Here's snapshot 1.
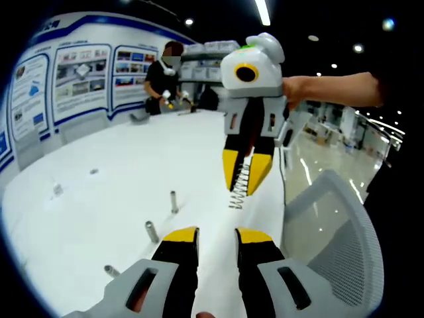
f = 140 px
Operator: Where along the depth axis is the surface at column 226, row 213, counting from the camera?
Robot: 310 mm
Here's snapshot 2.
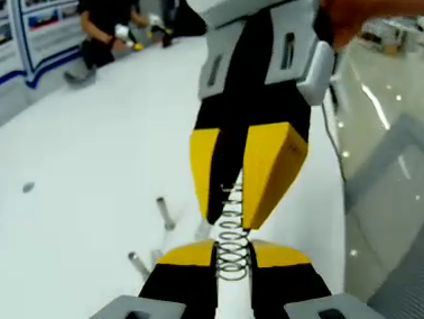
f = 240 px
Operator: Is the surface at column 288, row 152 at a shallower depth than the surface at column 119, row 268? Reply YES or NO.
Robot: YES
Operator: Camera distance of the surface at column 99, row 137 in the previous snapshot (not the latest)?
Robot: 659 mm
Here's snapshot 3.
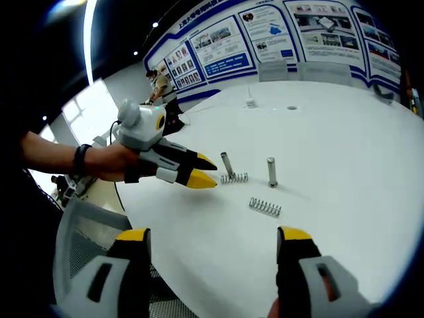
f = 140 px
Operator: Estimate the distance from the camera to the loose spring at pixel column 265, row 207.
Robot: 198 mm
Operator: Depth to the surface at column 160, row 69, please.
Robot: 3178 mm
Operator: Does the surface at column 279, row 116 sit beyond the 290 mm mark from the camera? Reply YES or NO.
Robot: YES
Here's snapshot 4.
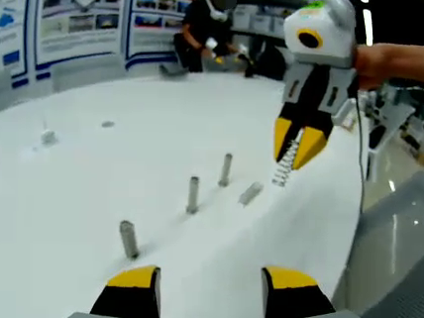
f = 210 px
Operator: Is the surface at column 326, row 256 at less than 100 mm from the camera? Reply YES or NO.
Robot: NO
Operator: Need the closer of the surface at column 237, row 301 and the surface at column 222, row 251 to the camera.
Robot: The surface at column 237, row 301
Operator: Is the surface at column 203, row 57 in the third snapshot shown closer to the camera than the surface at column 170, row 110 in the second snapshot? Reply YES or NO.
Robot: NO
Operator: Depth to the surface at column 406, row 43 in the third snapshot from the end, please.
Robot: 3448 mm
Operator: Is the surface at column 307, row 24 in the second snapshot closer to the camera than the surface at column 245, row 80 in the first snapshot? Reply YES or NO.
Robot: YES
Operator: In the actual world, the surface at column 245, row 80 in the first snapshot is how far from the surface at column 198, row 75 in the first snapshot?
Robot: 2674 mm
